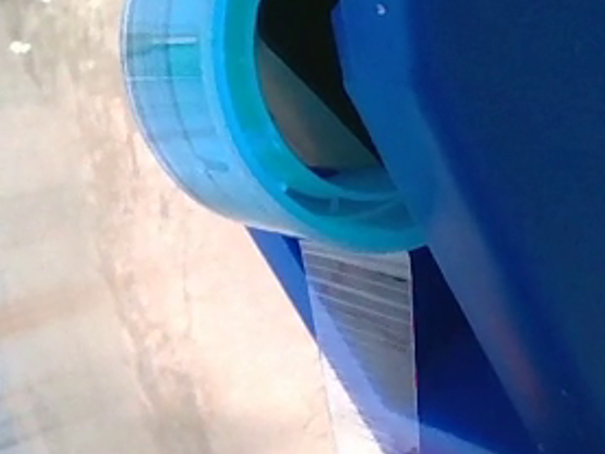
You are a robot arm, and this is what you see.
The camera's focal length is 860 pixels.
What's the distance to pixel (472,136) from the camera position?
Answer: 67 mm.
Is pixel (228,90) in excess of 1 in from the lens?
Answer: Yep.
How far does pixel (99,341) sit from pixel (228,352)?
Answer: 178 mm.
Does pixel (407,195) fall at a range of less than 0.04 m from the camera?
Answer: Nope.
